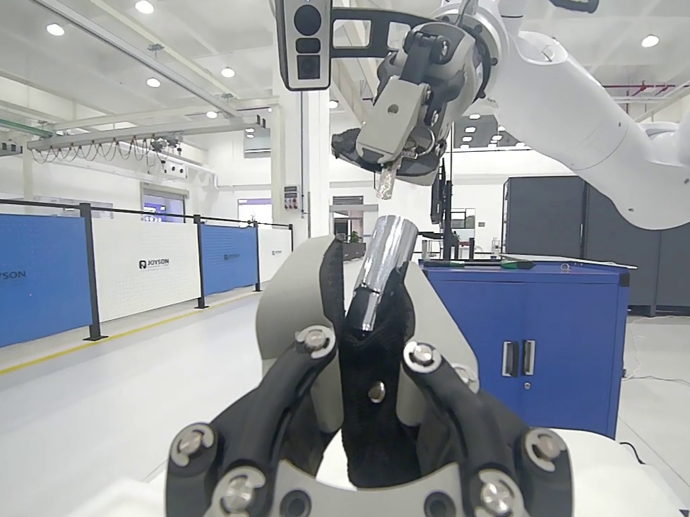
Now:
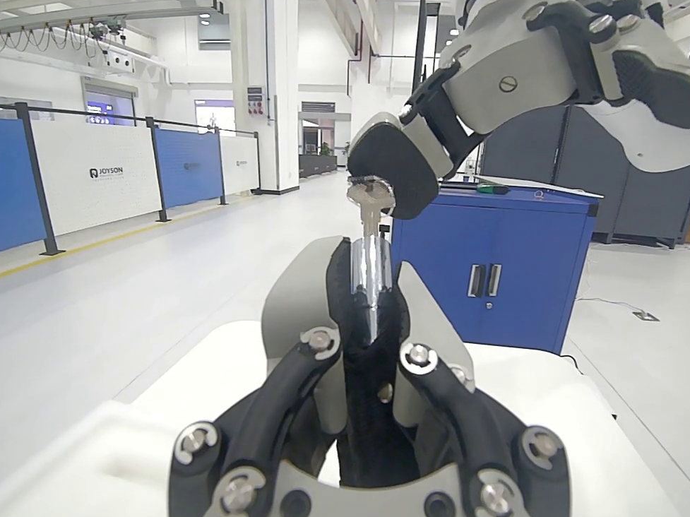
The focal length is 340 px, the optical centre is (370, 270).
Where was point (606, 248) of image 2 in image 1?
[651, 321]
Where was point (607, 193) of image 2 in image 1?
[640, 265]
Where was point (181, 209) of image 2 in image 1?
[219, 296]
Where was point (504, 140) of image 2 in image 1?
[526, 217]
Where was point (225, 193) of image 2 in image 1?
[260, 280]
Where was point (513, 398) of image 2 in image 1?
hidden
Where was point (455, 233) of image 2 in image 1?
[482, 309]
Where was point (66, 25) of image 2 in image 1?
[131, 140]
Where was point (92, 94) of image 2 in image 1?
[149, 197]
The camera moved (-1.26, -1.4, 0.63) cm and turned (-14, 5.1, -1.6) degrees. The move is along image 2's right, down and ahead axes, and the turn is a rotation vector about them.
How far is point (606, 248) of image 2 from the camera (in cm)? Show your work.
Match in image 1: (651, 321)
Lens distortion: too large to triangulate
Depth by eye ≈ 374.9 cm
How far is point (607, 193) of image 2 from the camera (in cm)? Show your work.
Match in image 1: (640, 265)
Lens distortion: too large to triangulate
Depth by eye ≈ 371.0 cm
